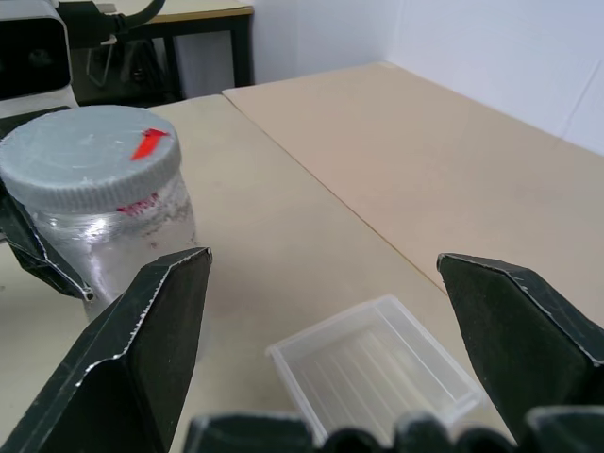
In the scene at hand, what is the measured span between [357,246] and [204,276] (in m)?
0.306

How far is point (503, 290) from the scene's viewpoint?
0.074 meters

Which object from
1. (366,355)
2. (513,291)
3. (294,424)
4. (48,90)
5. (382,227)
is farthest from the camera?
(382,227)

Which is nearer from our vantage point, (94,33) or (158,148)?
(158,148)

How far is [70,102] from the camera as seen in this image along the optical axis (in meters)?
0.175

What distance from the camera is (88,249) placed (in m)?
0.110

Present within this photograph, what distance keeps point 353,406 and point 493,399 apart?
0.194 metres

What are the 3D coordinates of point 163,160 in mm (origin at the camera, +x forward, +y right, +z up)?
(109, -39, 20)

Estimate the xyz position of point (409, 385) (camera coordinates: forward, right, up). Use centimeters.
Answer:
(26.7, 8.1, -11.3)

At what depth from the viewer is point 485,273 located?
3.15 inches

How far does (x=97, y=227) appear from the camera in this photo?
0.350ft

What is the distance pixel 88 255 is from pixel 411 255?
0.314 m

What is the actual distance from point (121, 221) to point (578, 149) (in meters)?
0.716

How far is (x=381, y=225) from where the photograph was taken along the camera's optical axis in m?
0.410

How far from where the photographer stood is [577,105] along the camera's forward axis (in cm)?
56.0

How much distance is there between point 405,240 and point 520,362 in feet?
1.078

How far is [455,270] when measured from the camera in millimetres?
94

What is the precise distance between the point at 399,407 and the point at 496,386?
198 mm

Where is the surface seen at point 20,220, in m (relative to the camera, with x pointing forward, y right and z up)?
(0.132, -0.100, 0.003)

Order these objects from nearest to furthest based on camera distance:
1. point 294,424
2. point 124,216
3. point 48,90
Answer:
point 294,424 < point 124,216 < point 48,90

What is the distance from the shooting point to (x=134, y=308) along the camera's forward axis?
64 millimetres

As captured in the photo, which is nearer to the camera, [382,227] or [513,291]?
[513,291]

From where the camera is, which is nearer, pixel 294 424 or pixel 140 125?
pixel 294 424
